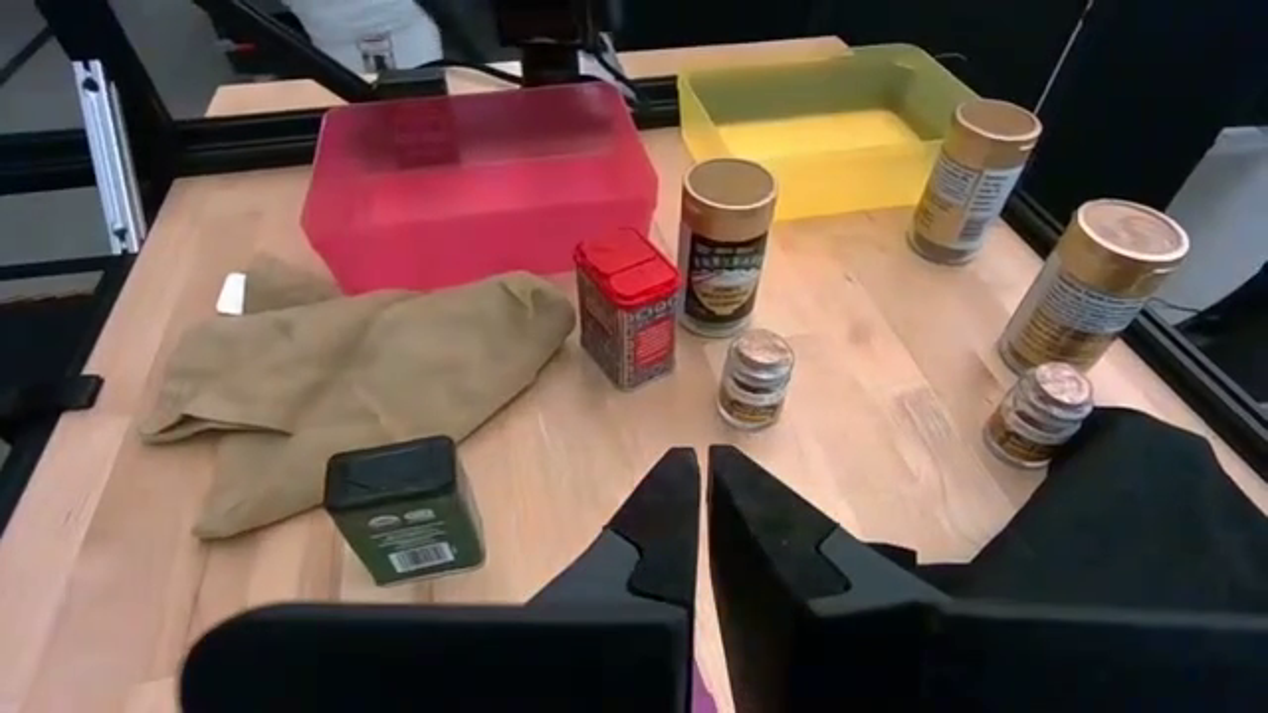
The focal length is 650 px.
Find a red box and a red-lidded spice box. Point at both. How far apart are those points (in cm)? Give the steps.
Red box: at (468, 181), depth ≈ 58.6 cm
Red-lidded spice box: at (627, 276), depth ≈ 38.0 cm
Gap across the image ≈ 18.7 cm
Depth gap = 58.6 − 38.0 = 20.6 cm
Total distance = √(gap across the image² + depth gap²) = √(18.7² + 20.6²) = 27.8 cm
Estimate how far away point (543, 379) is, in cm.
43.2
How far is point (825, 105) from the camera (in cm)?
67.9
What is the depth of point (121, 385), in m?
0.423
